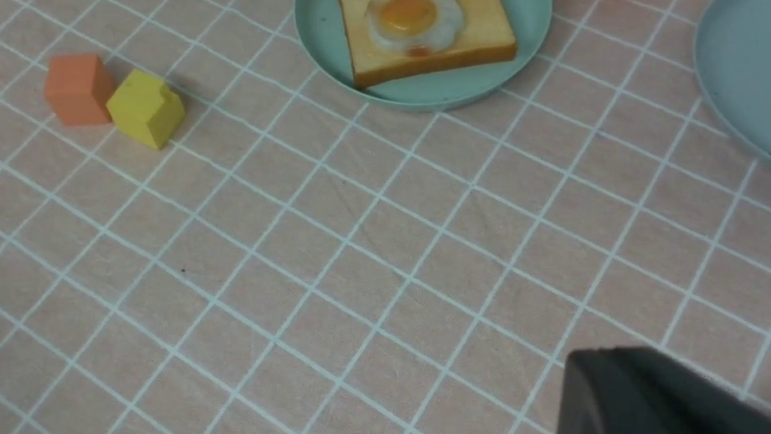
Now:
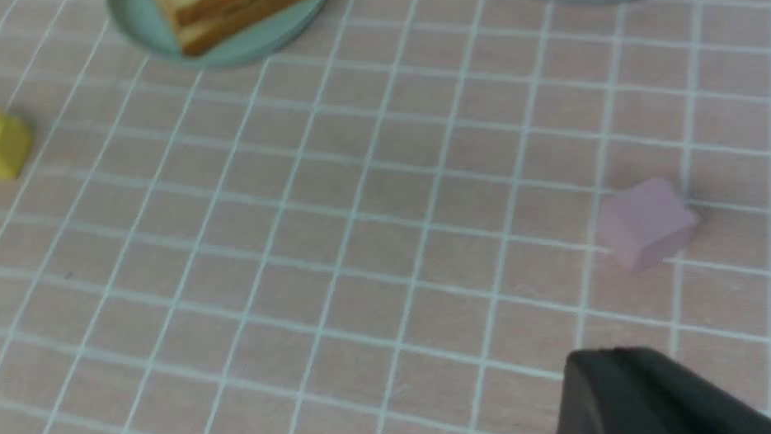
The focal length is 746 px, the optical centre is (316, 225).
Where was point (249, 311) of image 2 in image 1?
[345, 376]
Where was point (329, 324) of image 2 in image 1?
[420, 422]
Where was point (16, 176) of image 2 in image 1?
[159, 147]
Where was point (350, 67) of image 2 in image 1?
[521, 154]
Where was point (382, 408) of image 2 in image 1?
out of view
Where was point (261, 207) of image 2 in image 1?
[388, 271]
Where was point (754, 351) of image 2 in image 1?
out of view
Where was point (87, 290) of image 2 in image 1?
[197, 291]
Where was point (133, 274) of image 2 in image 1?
[243, 293]
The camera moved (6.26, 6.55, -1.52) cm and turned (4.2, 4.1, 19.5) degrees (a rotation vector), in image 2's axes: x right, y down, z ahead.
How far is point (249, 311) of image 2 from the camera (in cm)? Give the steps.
Same point in image 1: (345, 376)
Lens distortion: small
Corrected for the turn = (345, 376) rotated by (-4.2, -4.1, -19.5) degrees = (351, 423)
Parallax in y = 423 - 311 = 112 px
Pixels from centre = 423 - 225 = 198 px
Depth = (focal length * move down - pixels from centre * move ahead) / parallax = (746 * 6.55 - 198 * (-1.52)) / 112 = (4886.3 - (-300.96)) / 112 = 5187.26 / 112 = 46.3 cm
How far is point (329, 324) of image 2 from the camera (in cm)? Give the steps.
Same point in image 1: (420, 422)
Lens distortion: small
Corrected for the turn = (420, 422) rotated by (-4.2, -4.1, -19.5) degrees = (438, 440)
Parallax in y = 440 - 324 = 116 px
Pixels from centre = 440 - 225 = 215 px
Depth = (focal length * move down - pixels from centre * move ahead) / parallax = (746 * 6.55 - 215 * (-1.52)) / 116 = (4886.3 - (-326.8)) / 116 = 5213.1 / 116 = 44.9 cm
